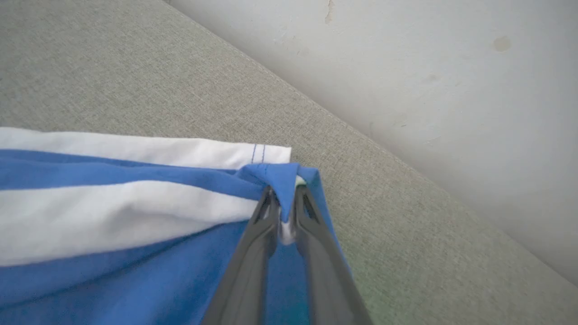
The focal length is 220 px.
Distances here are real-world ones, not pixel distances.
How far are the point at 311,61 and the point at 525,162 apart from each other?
8.19 inches

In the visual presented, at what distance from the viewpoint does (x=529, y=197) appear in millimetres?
196

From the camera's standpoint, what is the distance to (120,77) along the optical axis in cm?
15.5

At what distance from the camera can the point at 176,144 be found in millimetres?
141

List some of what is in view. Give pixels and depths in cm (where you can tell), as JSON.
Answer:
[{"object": "shorts", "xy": [113, 212]}, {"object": "pale wall", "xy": [429, 67], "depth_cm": 16.5}]

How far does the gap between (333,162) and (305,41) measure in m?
0.131

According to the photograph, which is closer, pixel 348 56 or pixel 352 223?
pixel 352 223

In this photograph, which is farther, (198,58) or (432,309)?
(198,58)

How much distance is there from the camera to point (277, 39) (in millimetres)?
232

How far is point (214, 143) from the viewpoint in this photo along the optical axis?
0.475 feet

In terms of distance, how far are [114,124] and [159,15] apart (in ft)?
0.381

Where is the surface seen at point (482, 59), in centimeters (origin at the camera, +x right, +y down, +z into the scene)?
(12.8, -6.7, 13.9)

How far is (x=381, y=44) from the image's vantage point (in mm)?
173

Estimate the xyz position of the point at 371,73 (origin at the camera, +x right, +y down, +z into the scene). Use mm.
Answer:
(76, -79, 198)

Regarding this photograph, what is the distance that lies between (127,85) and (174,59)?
40 mm

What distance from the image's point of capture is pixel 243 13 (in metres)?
0.232

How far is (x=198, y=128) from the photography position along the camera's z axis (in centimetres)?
14.8

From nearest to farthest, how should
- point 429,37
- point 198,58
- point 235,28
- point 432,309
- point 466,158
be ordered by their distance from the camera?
1. point 432,309
2. point 429,37
3. point 198,58
4. point 466,158
5. point 235,28
